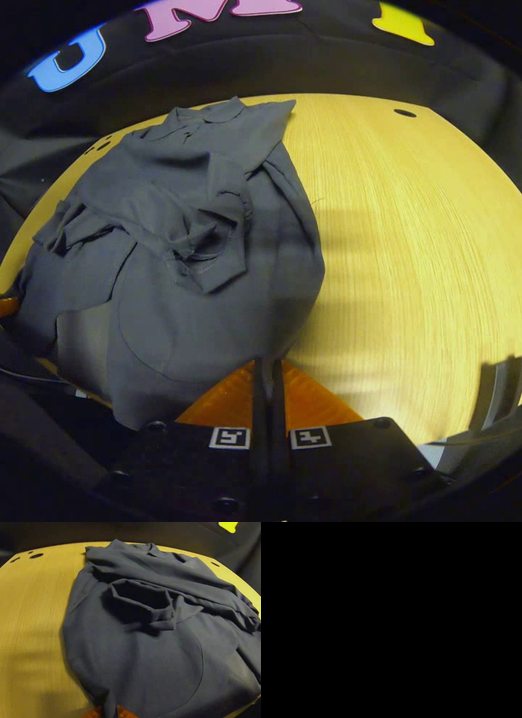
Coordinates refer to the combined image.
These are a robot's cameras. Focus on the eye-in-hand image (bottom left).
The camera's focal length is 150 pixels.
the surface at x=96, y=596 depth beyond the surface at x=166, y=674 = 4 in
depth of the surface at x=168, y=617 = 8 in
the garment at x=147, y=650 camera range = 7 in
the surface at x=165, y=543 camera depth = 26 in
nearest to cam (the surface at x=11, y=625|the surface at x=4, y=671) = the surface at x=4, y=671
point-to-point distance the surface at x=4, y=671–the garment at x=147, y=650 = 8 in
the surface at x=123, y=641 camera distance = 8 in
